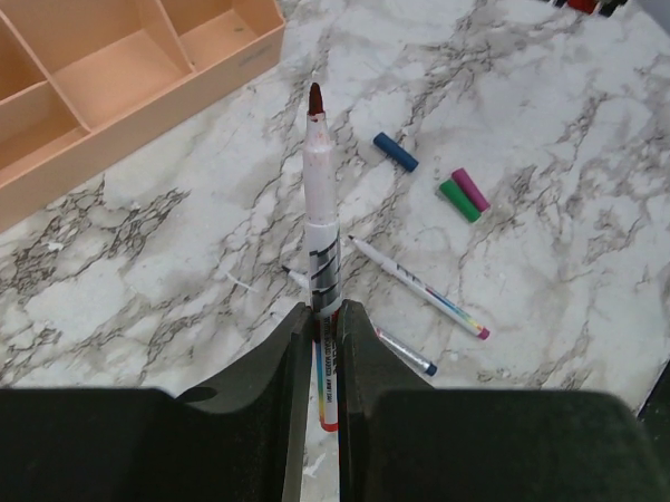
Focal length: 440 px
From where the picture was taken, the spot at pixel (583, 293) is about 37.5 cm away.
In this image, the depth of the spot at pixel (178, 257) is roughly 30.5 cm.
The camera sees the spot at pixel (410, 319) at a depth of 33.1 cm.
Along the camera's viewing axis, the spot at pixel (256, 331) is 30.3 cm out.
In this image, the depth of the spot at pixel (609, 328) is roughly 37.1 cm.
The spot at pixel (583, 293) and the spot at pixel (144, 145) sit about 37.9 cm from each other.
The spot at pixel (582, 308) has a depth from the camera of 37.1 cm.
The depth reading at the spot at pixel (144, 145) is 32.1 cm.
